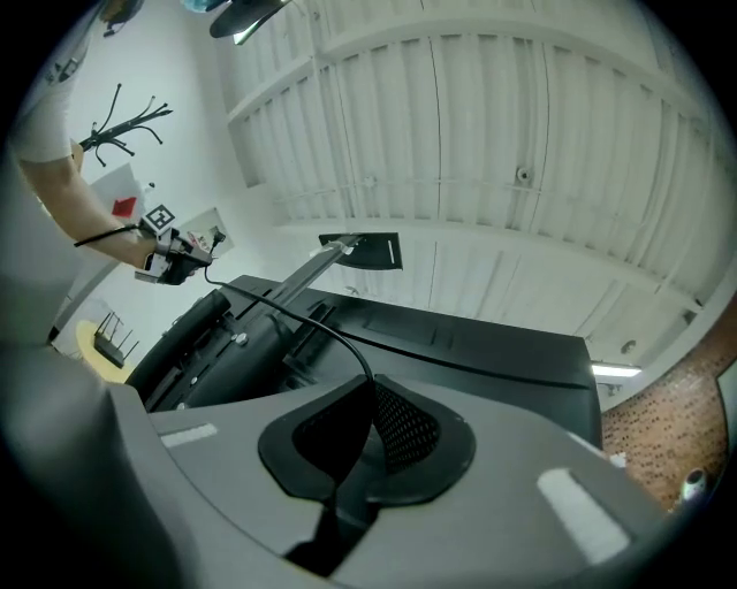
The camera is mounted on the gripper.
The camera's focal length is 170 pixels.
3D distance between the spot at column 466, row 268 and the spot at column 502, row 307:
0.62 m
the spot at column 466, row 268 behind the spot at column 415, row 134 (depth):
0.51 m
Euclidean distance the spot at column 499, row 203 to the spot at column 372, row 159:
1.06 m
farther target (the spot at column 502, row 307, the spot at column 418, row 206):
The spot at column 502, row 307
more remote of the spot at column 372, row 159 and the spot at column 341, row 201:
The spot at column 341, row 201
the spot at column 499, row 203 depth (from camera):
1.03 m
